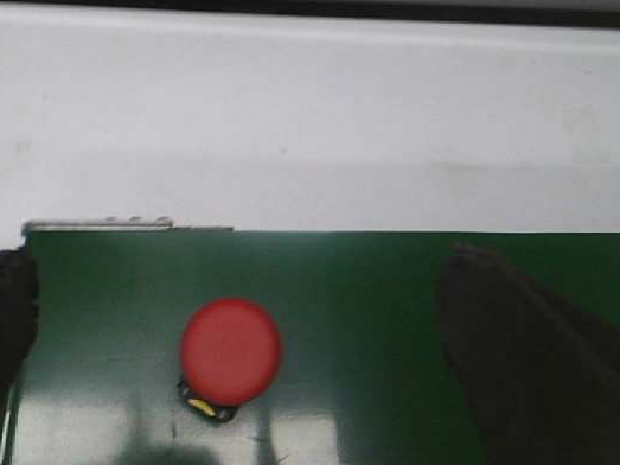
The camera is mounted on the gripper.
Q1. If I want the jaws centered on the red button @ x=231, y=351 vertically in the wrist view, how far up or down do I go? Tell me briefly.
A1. 85 mm down in the wrist view.

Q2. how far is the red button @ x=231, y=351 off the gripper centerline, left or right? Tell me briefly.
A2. 2 mm left, roughly.

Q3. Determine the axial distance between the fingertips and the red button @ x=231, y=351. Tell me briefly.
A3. 96 mm in the pointing direction.

